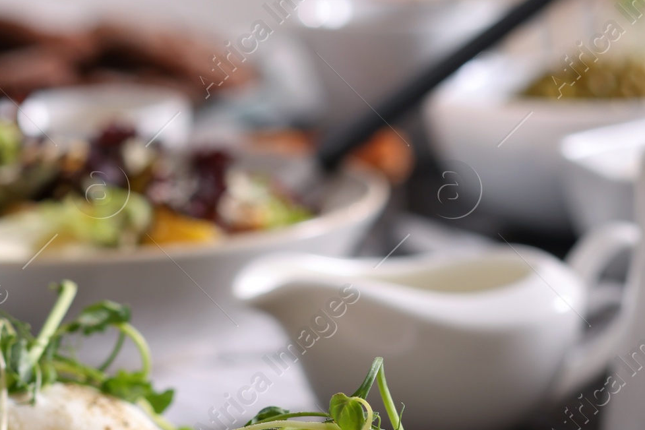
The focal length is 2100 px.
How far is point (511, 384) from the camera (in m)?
0.784
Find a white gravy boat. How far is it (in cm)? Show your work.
Position in the image: (447, 331)
Edges: (238, 299), (611, 334)
Apparent size = sqrt((611 - 238)^2 + (334 - 299)^2) = 375 px
True size ≈ 14.0 cm
Distance = focal length * true size / apparent size = 2100 * 14.0 / 375 = 78.4 cm
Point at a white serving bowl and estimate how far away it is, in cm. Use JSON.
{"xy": [157, 273], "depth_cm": 88.2}
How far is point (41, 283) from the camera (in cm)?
87.6
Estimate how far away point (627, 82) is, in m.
1.105
